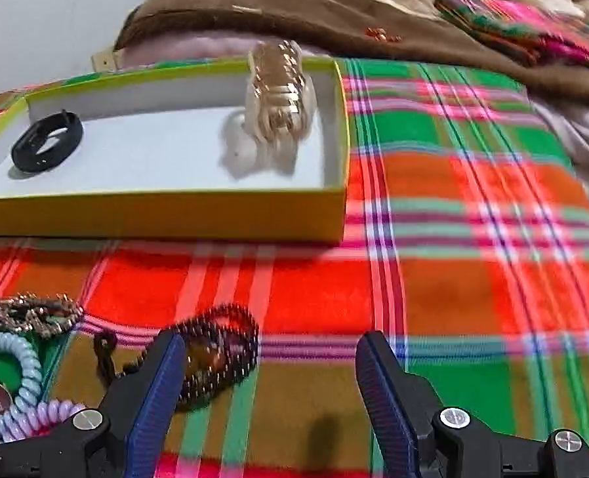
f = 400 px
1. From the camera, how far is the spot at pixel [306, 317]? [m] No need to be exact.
Around 0.16 m
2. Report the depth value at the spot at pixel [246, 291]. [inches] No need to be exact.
Around 7 in
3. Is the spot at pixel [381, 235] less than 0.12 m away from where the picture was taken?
Nope
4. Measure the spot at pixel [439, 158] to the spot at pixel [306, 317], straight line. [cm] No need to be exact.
Around 14 cm
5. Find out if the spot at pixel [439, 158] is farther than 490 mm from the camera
Nope
